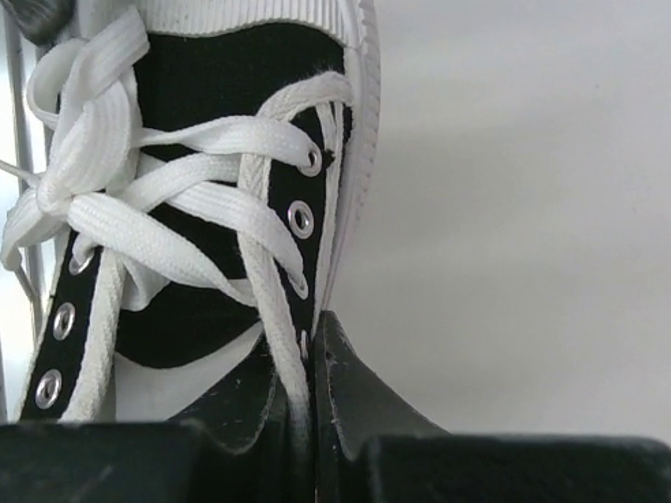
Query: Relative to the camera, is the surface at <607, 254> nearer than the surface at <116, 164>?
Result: no
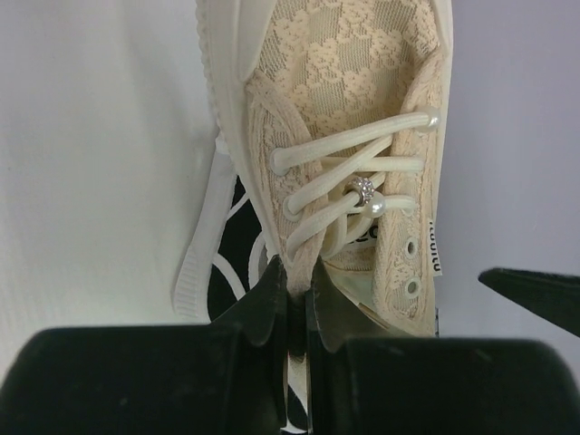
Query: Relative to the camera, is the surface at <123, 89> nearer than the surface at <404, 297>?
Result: no
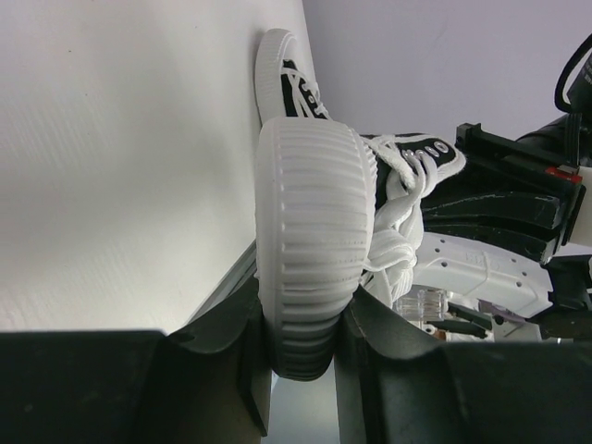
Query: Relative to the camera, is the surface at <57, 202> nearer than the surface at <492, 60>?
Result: yes
